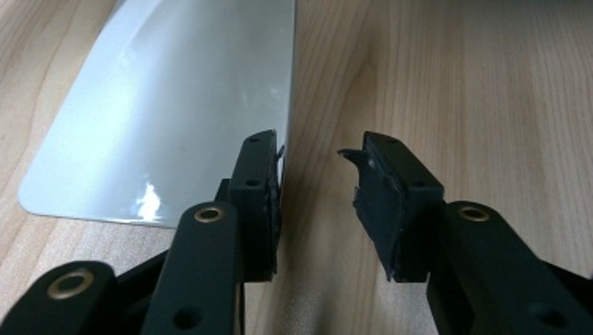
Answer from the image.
distance from pixel <329, 33> to pixel <460, 70>, in meters? Answer: 0.057 meters
Estimate depth: pixel <337, 100>. Give it in meters. Answer: 0.132 meters
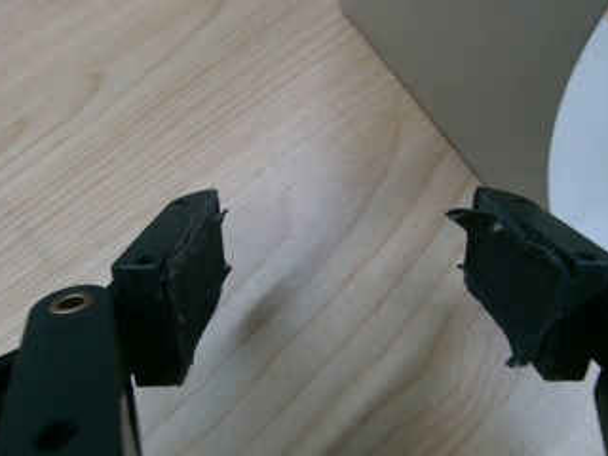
distance from pixel <158, 289> to pixel <253, 295>, in meters? Answer: 0.051 meters
Estimate depth: pixel <158, 289>. Give it in meters. Answer: 0.070 meters
